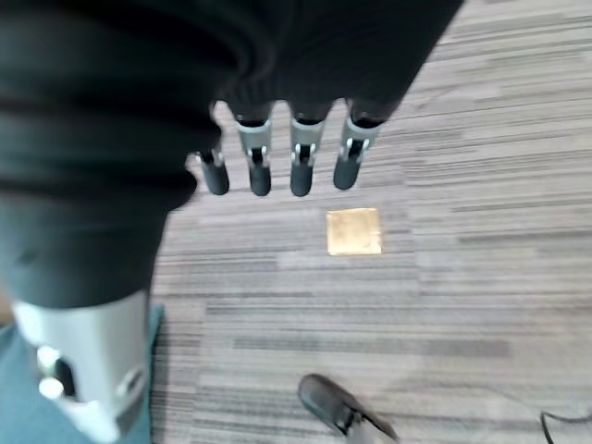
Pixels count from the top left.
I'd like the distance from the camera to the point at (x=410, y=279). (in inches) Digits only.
22.2
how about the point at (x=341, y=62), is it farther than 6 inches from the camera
No
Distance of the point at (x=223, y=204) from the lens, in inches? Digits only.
27.7
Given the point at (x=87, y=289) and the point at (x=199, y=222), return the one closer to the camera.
point at (x=87, y=289)
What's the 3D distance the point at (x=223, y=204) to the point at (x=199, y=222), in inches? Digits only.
2.8
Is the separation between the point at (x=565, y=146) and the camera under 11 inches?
No
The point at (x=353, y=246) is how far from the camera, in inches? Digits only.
23.9
